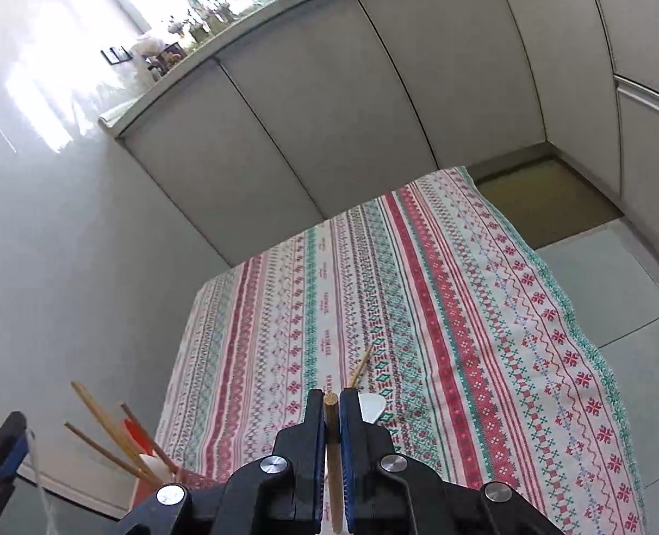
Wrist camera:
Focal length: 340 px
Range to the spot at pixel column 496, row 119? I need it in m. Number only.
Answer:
0.86
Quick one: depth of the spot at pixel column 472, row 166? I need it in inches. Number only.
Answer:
38
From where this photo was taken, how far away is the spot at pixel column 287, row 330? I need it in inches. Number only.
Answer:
19
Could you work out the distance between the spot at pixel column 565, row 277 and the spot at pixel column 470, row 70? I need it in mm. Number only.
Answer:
612
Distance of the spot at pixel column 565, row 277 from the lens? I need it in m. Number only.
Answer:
0.63
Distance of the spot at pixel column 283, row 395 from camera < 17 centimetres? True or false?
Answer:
false
